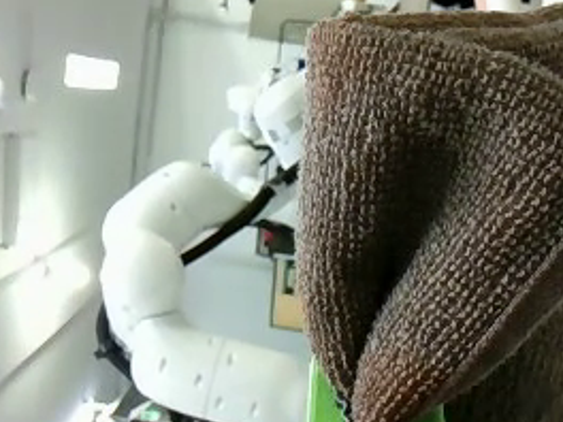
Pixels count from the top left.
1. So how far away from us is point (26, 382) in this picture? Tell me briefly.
Judging by eye, point (26, 382) is 3.86 m from the camera.
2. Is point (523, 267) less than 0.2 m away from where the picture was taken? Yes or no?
yes
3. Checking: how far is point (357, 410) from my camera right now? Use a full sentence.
Seen from the camera, point (357, 410) lies at a depth of 0.12 m.
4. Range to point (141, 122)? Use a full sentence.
From where the picture was taken, point (141, 122) is about 5.47 m away.
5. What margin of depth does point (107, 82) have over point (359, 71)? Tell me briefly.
The range offset of point (107, 82) beyond point (359, 71) is 4.63 m.
